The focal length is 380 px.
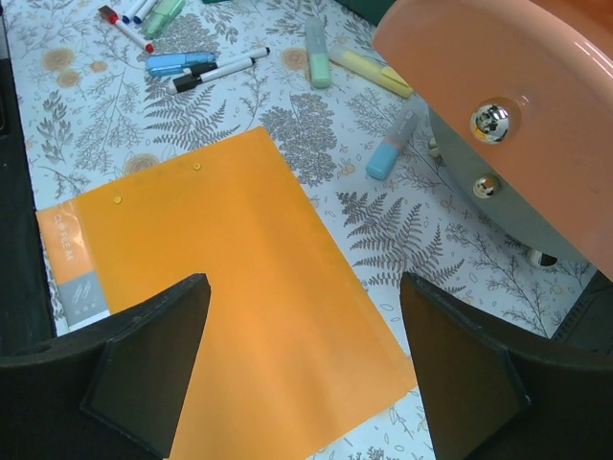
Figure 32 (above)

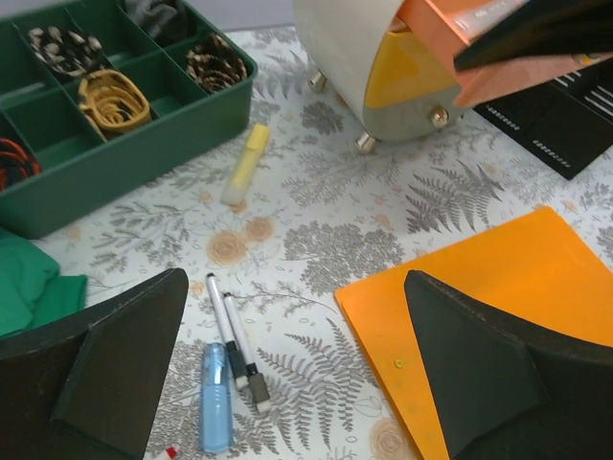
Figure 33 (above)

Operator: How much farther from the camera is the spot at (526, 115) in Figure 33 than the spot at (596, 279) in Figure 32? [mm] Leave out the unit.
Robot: 141
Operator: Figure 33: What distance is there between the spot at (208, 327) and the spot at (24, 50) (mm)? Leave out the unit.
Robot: 392
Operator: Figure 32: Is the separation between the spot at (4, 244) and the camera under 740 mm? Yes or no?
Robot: Yes.
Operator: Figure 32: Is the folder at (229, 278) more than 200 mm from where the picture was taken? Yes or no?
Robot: Yes.
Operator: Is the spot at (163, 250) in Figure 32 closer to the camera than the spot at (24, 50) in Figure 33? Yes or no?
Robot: Yes.
